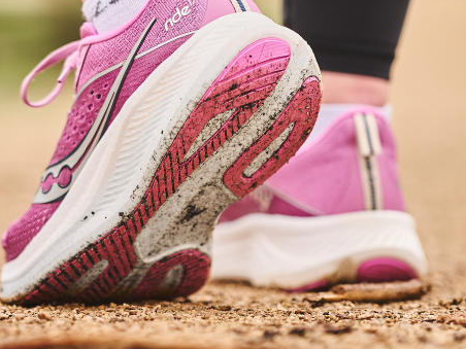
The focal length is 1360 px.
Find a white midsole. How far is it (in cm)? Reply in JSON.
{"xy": [148, 142], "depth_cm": 69.1}
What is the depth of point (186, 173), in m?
0.691
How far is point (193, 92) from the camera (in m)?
0.683
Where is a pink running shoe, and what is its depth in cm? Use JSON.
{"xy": [161, 139], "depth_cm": 68.7}
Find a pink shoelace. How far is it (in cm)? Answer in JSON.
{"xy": [67, 66], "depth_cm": 76.2}
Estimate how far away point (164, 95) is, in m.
0.693
